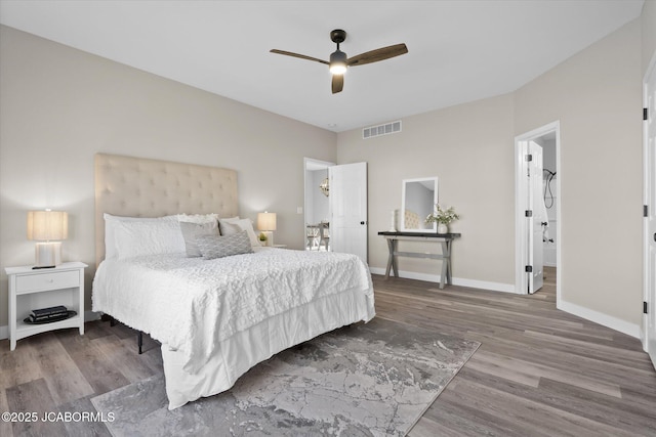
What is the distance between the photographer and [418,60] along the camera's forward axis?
3.45 metres

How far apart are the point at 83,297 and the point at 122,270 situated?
25.1 inches

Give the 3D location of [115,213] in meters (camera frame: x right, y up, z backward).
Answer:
(-2.24, 0.05, -3.39)

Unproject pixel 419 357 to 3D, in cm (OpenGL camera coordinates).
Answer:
(69, -106, -244)

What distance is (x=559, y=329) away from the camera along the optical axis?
304 centimetres

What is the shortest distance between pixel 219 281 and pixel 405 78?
3255mm

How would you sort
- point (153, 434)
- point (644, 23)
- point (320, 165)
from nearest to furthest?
1. point (153, 434)
2. point (644, 23)
3. point (320, 165)

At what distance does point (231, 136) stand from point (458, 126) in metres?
3.38

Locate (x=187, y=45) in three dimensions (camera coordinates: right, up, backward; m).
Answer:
(-1.37, 1.68, -3.12)

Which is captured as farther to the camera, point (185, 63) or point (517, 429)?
point (185, 63)

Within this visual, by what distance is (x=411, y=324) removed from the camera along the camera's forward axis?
317 centimetres

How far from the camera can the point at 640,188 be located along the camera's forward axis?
2781 mm

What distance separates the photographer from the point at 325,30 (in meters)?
2.88

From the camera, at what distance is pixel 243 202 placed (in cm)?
471

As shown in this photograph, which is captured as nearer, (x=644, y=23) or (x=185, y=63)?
(x=644, y=23)

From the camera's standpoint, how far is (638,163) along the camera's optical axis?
280 cm

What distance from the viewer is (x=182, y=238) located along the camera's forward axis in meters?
3.42

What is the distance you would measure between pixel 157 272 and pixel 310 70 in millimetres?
2649

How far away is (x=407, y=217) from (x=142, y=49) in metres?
4.23

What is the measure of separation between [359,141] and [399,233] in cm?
199

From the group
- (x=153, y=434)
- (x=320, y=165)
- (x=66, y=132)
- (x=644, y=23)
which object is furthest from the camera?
(x=320, y=165)

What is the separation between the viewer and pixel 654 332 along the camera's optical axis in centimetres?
230
